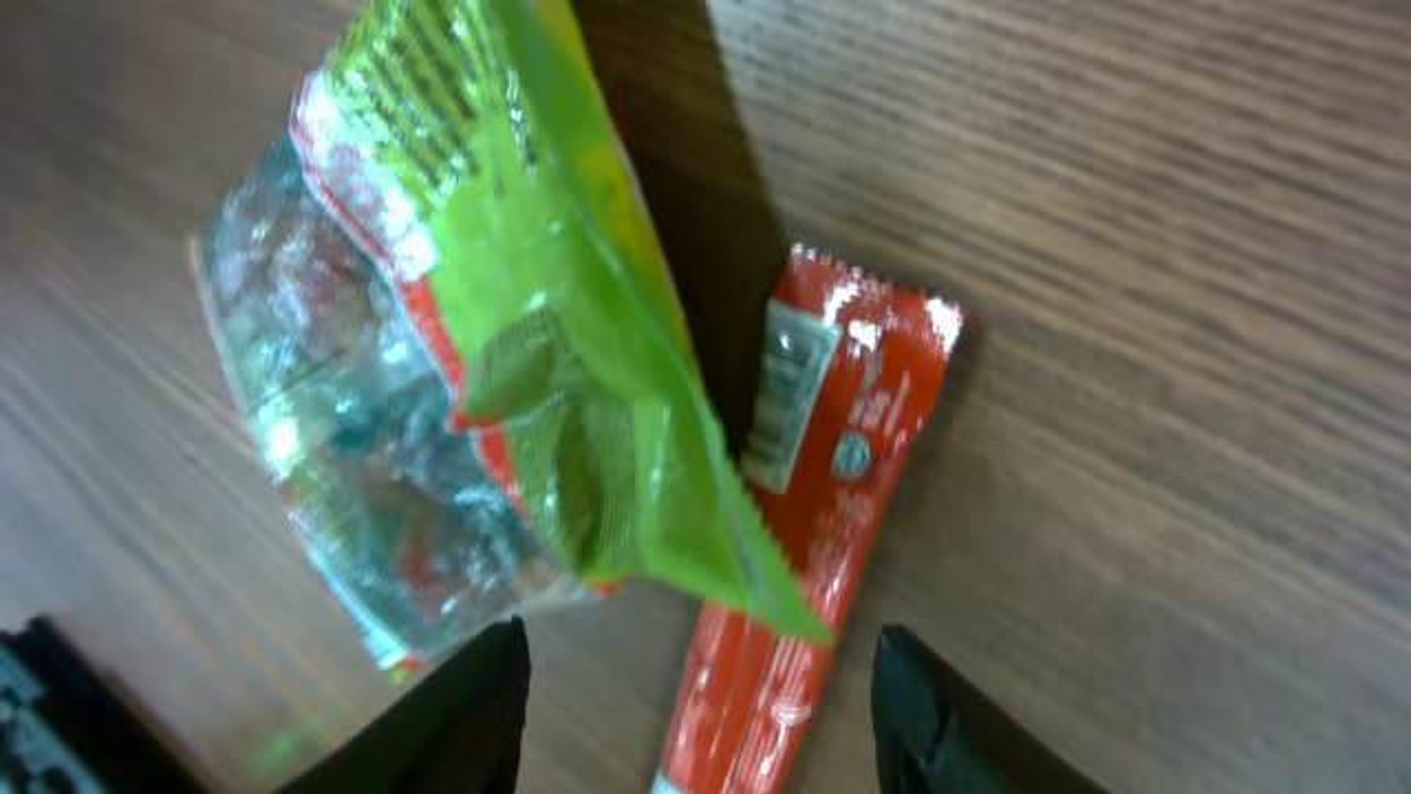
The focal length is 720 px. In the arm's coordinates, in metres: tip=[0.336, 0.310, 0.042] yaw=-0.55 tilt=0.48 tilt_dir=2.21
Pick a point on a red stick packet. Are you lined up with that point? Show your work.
Red stick packet: pixel (860, 340)
Where the gripper would land: (765, 574)
Error right in the image ≈ 0.009 m
Error up in the image ≈ 0.036 m
Image right, in the arm's axes = (cos(yaw), sin(yaw)) = (cos(-0.55), sin(-0.55)) = (0.853, -0.523)
Image up, in the arm's axes = (-sin(yaw), cos(yaw)) = (0.523, 0.853)
Move = error right × image right + error up × image up = 0.009 × (0.853, -0.523) + 0.036 × (0.523, 0.853) = (0.027, 0.026) m
New position = tip + move = (0.336, 0.310) + (0.027, 0.026) = (0.363, 0.336) m
Length of the move = √(0.027² + 0.026²) = 0.037 m
Lined up (within 0.02 m)? 0.037 ≥ 0.02, so no
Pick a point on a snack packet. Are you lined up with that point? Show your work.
Snack packet: pixel (448, 327)
Where the gripper would land: (765, 574)
Error right in the image ≈ -0.072 m
Error up in the image ≈ 0.035 m
Image right, in the arm's axes = (cos(yaw), sin(yaw)) = (cos(-0.55), sin(-0.55)) = (0.853, -0.523)
Image up, in the arm's axes = (-sin(yaw), cos(yaw)) = (0.523, 0.853)
Move = error right × image right + error up × image up = -0.072 × (0.853, -0.523) + 0.035 × (0.523, 0.853) = (-0.043, 0.068) m
New position = tip + move = (0.336, 0.310) + (-0.043, 0.068) = (0.293, 0.378) m
Length of the move = √((-0.043)² + 0.068²) = 0.080 m
Lined up (within 0.02 m)? 0.080 ≥ 0.02, so no
